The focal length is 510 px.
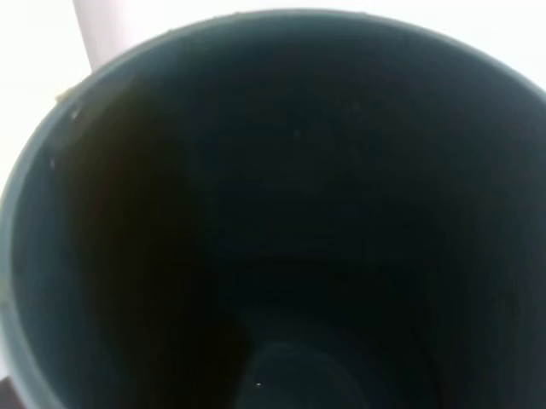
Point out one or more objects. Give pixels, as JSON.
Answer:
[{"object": "dark teal cup", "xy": [281, 212]}]

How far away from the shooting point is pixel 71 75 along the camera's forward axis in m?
0.272

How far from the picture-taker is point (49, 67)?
0.858 feet

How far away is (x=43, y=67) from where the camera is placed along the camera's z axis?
258 mm

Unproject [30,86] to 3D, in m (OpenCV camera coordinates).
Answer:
(-0.117, -0.059, 0.252)

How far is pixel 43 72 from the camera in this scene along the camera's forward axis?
25.8cm

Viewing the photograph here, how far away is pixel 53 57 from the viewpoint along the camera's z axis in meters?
0.264

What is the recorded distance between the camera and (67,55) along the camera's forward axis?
0.271 m

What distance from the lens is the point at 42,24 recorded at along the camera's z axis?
0.847 ft

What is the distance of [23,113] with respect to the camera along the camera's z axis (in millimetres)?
248
